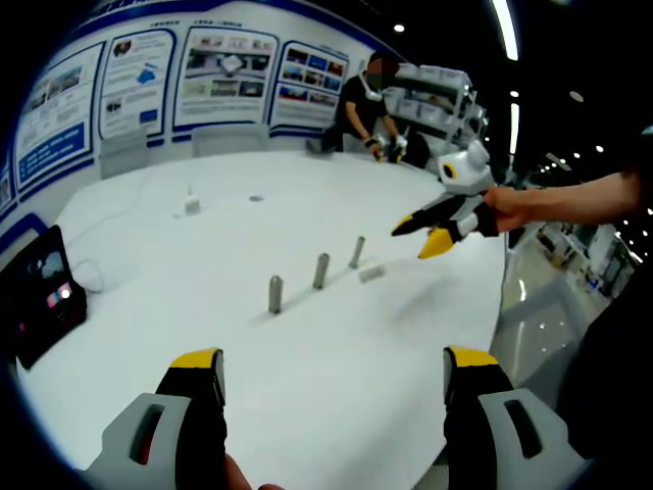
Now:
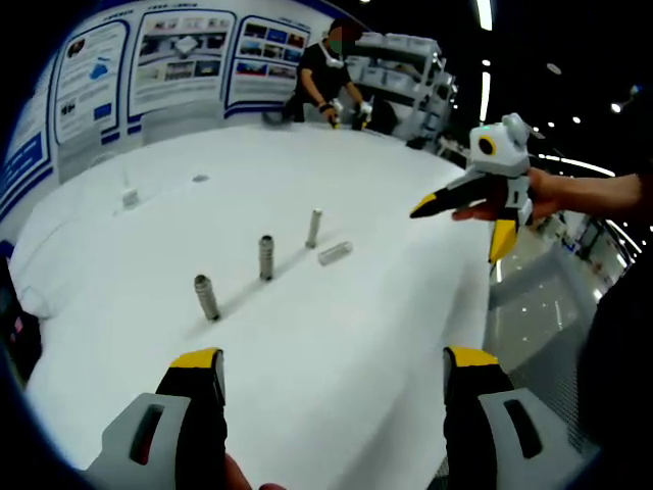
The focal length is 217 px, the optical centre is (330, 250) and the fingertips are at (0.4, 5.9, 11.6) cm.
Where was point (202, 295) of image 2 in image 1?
[273, 291]
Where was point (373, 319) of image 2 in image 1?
[402, 331]
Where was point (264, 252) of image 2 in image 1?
[320, 265]
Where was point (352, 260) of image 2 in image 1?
[387, 281]
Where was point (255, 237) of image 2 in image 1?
[311, 253]
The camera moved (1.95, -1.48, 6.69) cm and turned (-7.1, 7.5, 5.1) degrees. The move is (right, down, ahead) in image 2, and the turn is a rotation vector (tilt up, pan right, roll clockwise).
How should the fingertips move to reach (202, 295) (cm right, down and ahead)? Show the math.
Same point in image 1: (273, 291)
Lens distortion: too large to triangulate
Depth ~ 15.7 cm
Right of the camera ~ -10.7 cm
Down from the camera ~ 3.8 cm
Offset = (right, down, depth) - fingertips = (-10.7, 3.8, 15.7) - (0.4, 5.9, 11.6) = (-11.1, -2.1, 4.1) cm
Is that point where the fingertips would close? no
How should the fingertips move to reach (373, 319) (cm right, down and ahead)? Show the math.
Same point in image 1: (402, 331)
Lens distortion: too large to triangulate
Depth ~ 22.8 cm
Right of the camera ~ 4.8 cm
Down from the camera ~ 7.6 cm
Offset = (right, down, depth) - fingertips = (4.8, 7.6, 22.8) - (0.4, 5.9, 11.6) = (4.4, 1.7, 11.2) cm
Is that point where the fingertips would close? no
